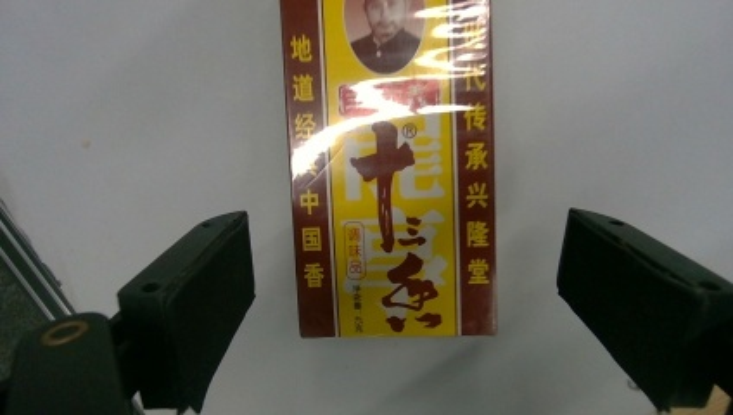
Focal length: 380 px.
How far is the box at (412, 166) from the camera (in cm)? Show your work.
Actual span: about 5.7 cm
Edge pixels: (291, 170), (493, 164)
Span in pixels = sqrt((493 - 291)^2 + (170 - 164)^2) = 202 px
Distance from the camera = focal length * actual span / span in pixels = 380 * 5.7 / 202 = 10.7 cm
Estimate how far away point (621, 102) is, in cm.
12.0
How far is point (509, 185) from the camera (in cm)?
12.6
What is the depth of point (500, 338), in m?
0.131
